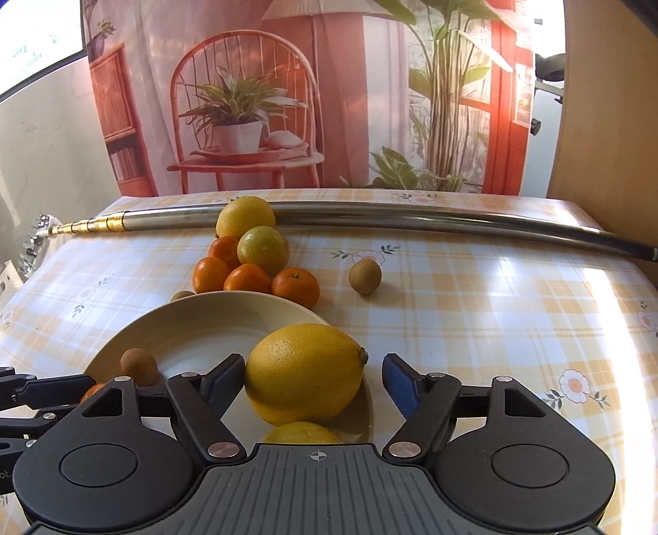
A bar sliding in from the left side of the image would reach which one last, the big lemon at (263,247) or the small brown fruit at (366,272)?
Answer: The small brown fruit
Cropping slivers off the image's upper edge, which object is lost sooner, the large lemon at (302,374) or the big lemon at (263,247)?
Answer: The big lemon
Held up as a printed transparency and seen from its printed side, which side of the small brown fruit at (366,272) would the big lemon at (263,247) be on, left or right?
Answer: Left
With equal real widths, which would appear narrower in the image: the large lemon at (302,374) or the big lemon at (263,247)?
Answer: The big lemon
